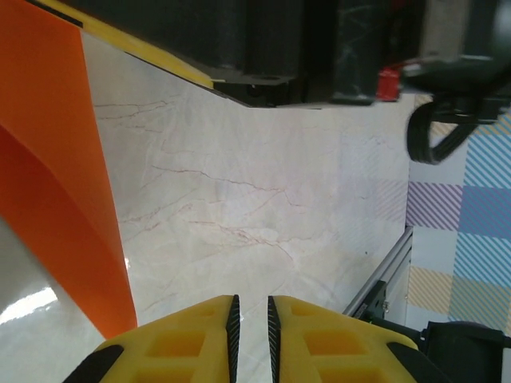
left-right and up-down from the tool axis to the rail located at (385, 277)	201 mm to the right, 247 mm down.
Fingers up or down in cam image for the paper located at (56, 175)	Up.
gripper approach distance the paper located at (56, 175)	23 mm.
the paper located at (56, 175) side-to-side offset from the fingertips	63 mm to the left.
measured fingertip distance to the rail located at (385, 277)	435 mm.
